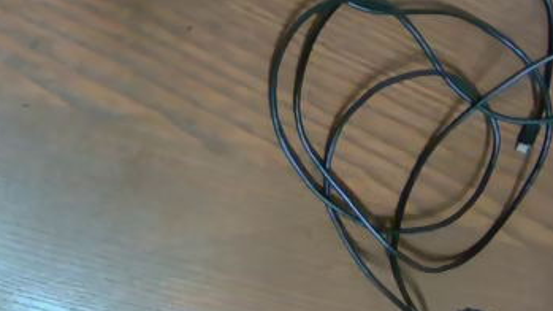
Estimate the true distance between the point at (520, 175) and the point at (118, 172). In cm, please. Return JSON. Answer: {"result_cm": 32.2}
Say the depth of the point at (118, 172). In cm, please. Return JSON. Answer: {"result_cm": 31.2}
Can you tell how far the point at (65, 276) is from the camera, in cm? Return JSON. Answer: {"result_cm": 30.6}
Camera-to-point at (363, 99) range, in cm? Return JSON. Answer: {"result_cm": 37.0}
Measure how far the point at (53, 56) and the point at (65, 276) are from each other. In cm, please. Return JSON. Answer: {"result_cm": 13.6}
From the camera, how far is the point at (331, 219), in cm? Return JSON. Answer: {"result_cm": 37.8}
